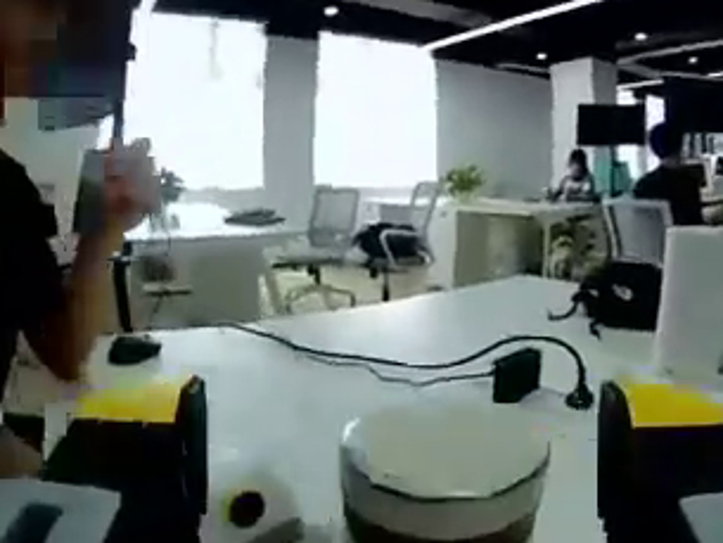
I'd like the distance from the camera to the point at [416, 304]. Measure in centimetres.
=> 113 cm.
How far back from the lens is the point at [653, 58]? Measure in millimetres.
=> 5036 mm.
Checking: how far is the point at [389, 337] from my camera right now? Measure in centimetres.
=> 91 cm.
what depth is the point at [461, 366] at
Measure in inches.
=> 30 in.
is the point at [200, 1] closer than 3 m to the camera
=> No.
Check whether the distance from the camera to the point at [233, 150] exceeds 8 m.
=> No.
